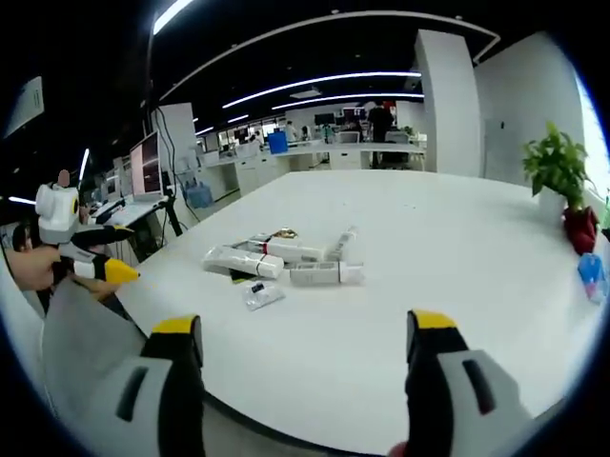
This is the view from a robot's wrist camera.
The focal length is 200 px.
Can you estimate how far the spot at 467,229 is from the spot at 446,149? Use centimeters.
233.4cm
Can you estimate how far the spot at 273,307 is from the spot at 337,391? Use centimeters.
16.3cm
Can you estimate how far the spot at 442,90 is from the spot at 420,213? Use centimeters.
242.4cm
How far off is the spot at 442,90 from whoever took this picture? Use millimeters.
1582mm
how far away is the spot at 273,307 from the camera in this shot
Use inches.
11.3in
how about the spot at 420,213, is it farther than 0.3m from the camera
Yes
